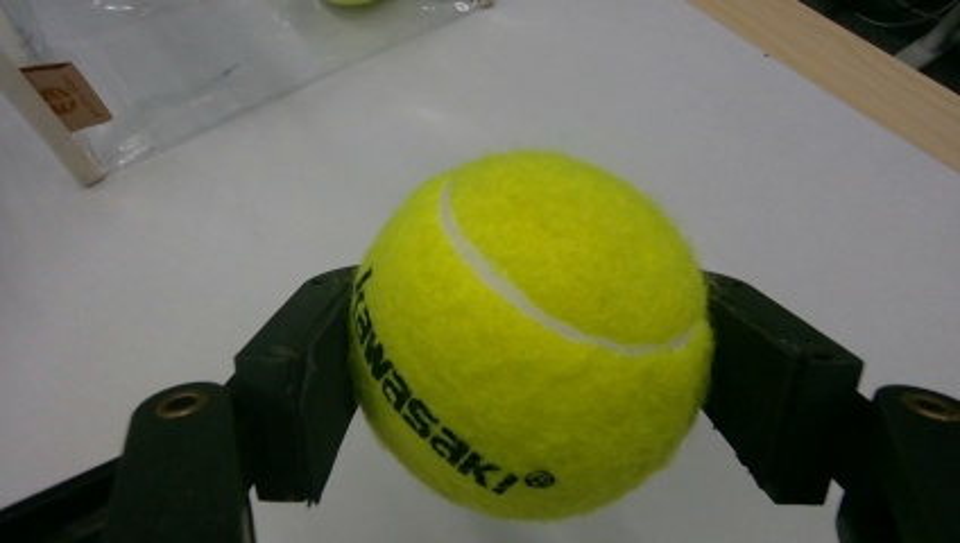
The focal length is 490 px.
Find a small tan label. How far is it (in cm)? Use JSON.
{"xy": [57, 82], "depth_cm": 19.9}
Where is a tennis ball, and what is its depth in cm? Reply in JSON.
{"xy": [530, 338], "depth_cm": 6.7}
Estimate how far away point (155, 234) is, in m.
0.225
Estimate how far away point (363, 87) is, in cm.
27.3
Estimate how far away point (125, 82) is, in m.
0.271
